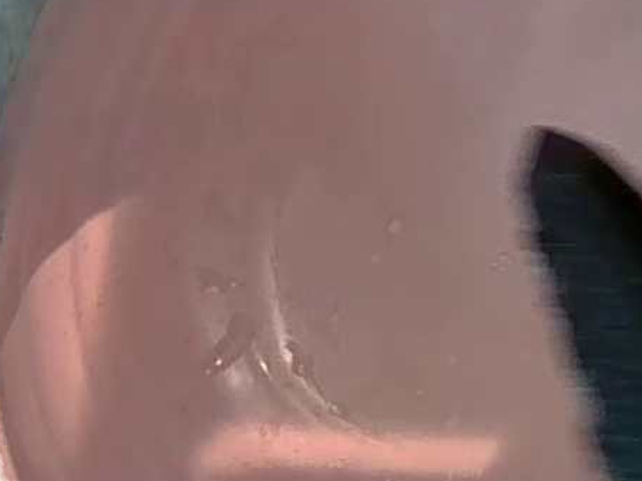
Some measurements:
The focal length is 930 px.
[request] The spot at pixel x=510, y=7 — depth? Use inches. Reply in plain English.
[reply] The distance between the lens and the spot at pixel x=510, y=7 is 5.6 inches.
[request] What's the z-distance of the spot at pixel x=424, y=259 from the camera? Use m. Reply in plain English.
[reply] The spot at pixel x=424, y=259 sits 0.158 meters from the camera.
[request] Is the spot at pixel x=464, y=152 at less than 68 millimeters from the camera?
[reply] No
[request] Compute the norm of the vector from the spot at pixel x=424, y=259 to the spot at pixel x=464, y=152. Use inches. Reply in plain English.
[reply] Going straight from the spot at pixel x=424, y=259 to the spot at pixel x=464, y=152 covers 0.7 inches.
